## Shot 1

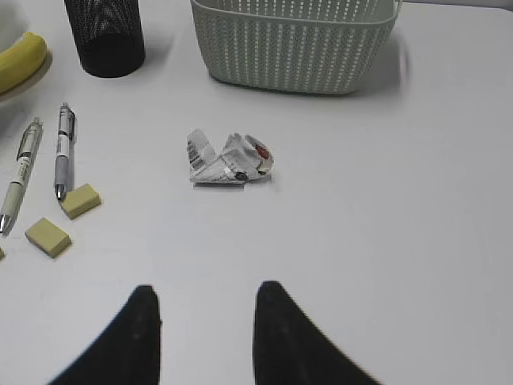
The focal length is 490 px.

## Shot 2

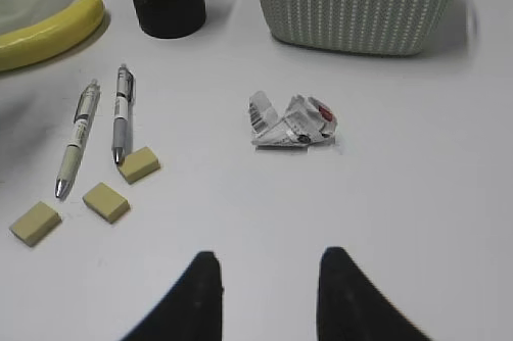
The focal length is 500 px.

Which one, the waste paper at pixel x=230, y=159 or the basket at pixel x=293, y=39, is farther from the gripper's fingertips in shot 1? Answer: the basket
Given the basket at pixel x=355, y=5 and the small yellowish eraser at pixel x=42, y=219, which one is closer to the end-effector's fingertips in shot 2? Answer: the small yellowish eraser
